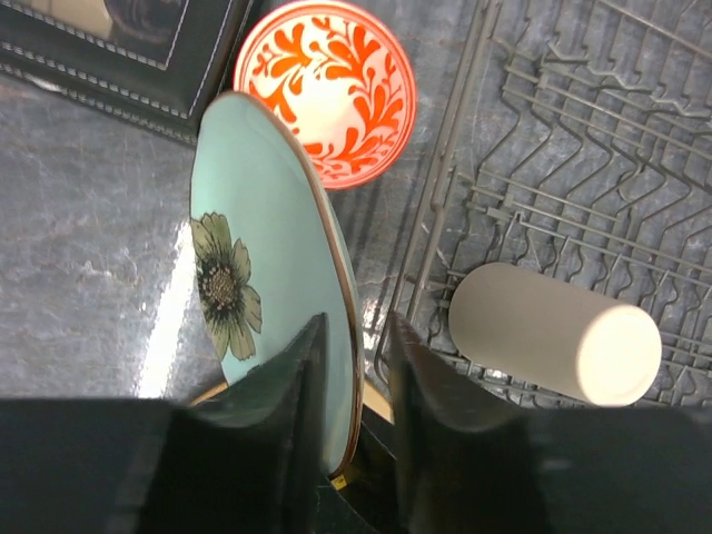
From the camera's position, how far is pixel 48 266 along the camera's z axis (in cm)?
29.1

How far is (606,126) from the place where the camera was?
0.387m

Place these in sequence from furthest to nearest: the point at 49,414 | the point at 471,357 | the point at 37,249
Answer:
the point at 471,357 > the point at 37,249 > the point at 49,414

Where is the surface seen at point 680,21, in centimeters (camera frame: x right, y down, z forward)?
(29.1, -22.6, 39.5)

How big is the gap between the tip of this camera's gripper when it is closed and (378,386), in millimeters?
222

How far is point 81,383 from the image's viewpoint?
0.303 meters

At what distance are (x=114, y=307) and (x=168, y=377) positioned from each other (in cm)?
6.3

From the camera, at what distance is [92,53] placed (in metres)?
0.220

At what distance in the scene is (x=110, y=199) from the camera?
0.973 feet

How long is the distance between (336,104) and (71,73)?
6.34 inches

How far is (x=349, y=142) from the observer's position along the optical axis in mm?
315

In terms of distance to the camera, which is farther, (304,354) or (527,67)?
(527,67)

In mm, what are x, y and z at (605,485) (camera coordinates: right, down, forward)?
(17, 15, 30)

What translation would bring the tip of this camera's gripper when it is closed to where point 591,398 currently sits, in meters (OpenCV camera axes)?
(0.128, 0.054, 0.090)

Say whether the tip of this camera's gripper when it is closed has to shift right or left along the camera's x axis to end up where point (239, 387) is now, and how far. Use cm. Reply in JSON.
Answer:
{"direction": "left", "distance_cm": 2.3}

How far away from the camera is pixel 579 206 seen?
1.255 ft

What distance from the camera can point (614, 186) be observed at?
39.2cm

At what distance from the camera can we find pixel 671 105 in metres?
0.402

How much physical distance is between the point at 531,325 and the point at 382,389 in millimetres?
138

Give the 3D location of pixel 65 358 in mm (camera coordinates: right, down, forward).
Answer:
(-206, 63, 299)

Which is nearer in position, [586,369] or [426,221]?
[586,369]

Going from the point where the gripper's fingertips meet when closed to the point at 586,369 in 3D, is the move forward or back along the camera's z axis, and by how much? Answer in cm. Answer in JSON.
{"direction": "forward", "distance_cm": 8.6}

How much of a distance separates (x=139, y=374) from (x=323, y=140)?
21.4cm

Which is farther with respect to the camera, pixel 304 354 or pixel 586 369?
pixel 586 369

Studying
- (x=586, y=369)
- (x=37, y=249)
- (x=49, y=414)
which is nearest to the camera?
(x=49, y=414)

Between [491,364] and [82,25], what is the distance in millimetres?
330

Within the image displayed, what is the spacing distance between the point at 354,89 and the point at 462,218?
13.4cm
